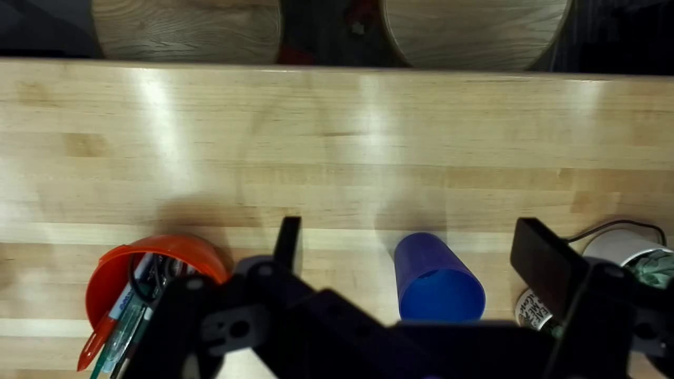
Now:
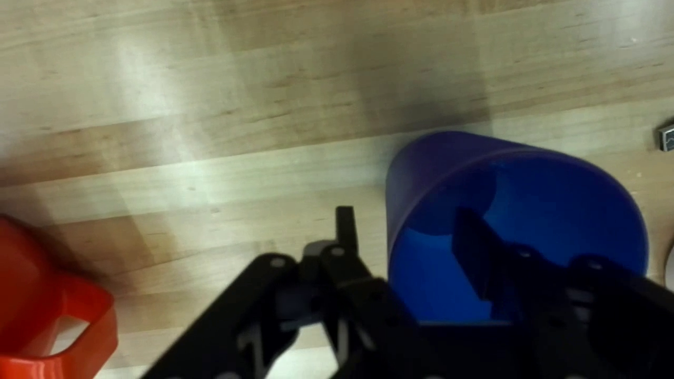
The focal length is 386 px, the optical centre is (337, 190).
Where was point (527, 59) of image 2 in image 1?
[465, 209]
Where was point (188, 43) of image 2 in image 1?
[318, 179]
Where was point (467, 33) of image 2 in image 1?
[442, 195]
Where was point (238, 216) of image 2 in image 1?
[321, 256]
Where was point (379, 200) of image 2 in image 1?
[391, 258]
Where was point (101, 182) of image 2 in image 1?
[258, 231]
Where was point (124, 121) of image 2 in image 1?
[278, 206]
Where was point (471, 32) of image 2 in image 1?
[443, 194]
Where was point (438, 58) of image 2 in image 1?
[427, 202]
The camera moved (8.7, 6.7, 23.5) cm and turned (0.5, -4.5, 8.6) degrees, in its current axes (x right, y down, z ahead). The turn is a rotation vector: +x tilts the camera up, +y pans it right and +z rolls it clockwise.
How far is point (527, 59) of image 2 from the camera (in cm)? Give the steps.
Same point in image 1: (465, 209)
Lens distortion: small
Without the rotation = (465, 209) rotated by (-0.5, 4.5, -8.6) degrees = (501, 191)
Shift in y = 191 − 59 = 132 px
Pixels from centre = 191 − 190 = 1 px
Depth = (focal length × move down − pixels from centre × move ahead) / shift = (386 × 6.7 − 1 × 23.5) / 132 = (2586.2 − 23.5) / 132 = 2562.7 / 132 = 19.4 cm
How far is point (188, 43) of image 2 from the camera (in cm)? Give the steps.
Same point in image 1: (318, 179)
Lens distortion: small
Without the rotation = (318, 179) rotated by (-0.5, 4.5, -8.6) degrees = (347, 183)
Shift in x = 347 − 188 = 159 px
Pixels from centre = 347 − 337 = 10 px
Depth = (focal length × move right − pixels from centre × move ahead) / shift = (386 × 8.7 − 10 × 23.5) / 159 = (3358.2 − 235) / 159 = 3123.2 / 159 = 19.6 cm
